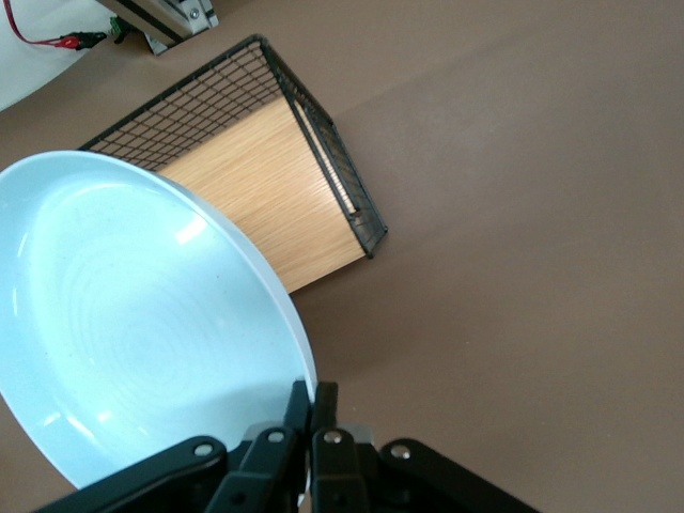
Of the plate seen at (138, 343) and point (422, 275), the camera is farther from point (422, 275).
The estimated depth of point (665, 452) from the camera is 48.9 cm.
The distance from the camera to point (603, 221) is 46.9 cm.
